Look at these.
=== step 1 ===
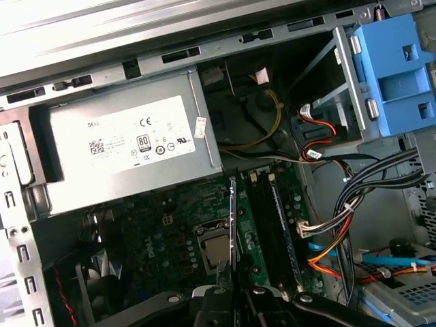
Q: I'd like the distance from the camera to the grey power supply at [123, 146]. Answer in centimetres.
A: Roughly 19.8 cm
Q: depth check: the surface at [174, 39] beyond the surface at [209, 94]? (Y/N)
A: N
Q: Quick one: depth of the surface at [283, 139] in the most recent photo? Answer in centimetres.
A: Roughly 35.1 cm
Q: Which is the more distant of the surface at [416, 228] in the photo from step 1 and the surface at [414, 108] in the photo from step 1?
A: The surface at [416, 228] in the photo from step 1
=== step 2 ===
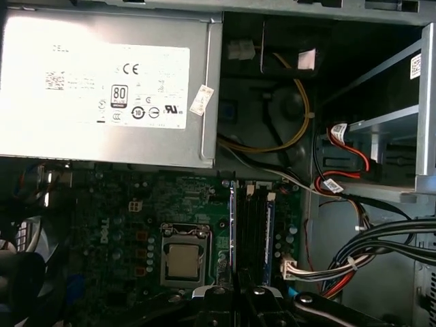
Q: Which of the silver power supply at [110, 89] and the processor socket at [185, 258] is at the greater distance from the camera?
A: The processor socket
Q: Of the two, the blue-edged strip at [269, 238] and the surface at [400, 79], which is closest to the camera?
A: The surface at [400, 79]
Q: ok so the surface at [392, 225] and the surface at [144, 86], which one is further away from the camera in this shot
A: The surface at [392, 225]
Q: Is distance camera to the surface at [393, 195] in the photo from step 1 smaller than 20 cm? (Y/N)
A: N
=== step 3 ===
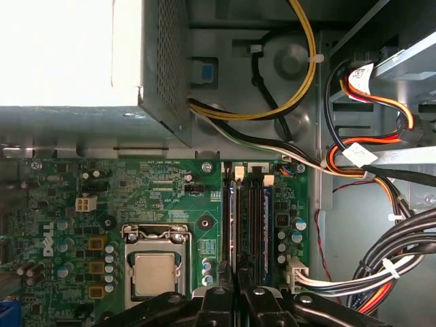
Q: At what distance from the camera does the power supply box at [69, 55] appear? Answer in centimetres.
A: Roughly 6.7 cm
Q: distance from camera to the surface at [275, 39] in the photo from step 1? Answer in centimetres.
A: Roughly 19.1 cm
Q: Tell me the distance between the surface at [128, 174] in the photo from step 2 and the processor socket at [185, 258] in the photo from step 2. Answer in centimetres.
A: Roughly 10.4 cm
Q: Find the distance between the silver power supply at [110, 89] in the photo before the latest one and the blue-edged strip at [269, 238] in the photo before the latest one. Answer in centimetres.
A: Roughly 20.0 cm
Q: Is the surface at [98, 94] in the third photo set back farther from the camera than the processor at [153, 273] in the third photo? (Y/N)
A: N
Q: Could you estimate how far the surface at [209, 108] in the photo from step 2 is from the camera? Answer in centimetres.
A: Roughly 14.0 cm
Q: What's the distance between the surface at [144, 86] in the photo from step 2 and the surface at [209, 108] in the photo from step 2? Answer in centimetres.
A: Roughly 3.5 cm
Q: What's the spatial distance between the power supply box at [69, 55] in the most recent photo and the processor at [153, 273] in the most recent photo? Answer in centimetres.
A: Roughly 17.4 cm
